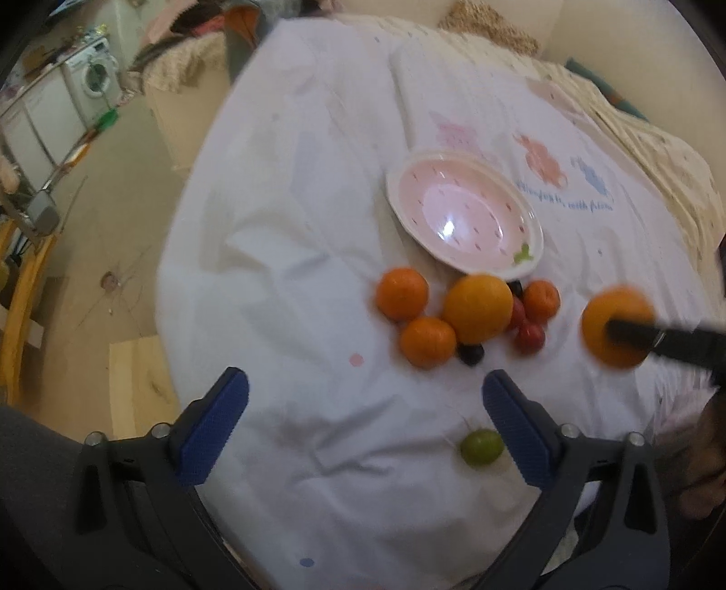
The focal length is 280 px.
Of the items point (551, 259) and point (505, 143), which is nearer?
point (551, 259)

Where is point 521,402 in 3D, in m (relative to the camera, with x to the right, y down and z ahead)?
(0.053, 0.038, 0.078)

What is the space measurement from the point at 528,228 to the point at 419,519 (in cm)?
32.7

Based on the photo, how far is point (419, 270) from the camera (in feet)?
0.834

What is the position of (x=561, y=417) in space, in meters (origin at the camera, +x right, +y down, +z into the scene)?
(0.179, 0.115, 0.188)

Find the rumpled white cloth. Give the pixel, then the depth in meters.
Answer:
(317, 272), 0.228 meters

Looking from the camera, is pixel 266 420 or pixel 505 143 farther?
pixel 505 143

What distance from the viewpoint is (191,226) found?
0.831 feet

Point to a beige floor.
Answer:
(113, 227)

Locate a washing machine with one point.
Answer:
[93, 77]

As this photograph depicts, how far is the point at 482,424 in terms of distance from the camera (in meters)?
0.189

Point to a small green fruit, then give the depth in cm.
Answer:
(483, 446), 16.4 cm

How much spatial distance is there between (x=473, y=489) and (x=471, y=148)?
44.4 cm

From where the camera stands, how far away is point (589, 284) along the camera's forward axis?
0.281 m

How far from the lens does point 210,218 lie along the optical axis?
25.2cm

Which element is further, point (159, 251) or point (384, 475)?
point (159, 251)

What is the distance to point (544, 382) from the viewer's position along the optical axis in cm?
21.0

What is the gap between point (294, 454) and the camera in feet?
0.521

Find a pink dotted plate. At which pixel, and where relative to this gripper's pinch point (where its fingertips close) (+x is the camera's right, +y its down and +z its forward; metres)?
(463,213), offset (0.118, -0.129, 0.182)

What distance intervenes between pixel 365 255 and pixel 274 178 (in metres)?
0.120

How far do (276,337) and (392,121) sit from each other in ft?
1.168

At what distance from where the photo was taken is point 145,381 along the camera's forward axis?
45.7cm
